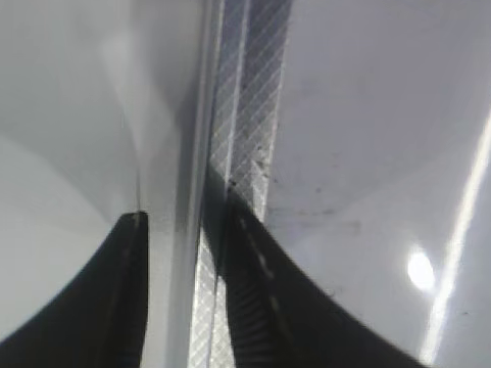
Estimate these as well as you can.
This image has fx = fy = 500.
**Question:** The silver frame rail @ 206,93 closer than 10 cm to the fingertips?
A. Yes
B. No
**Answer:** A. Yes

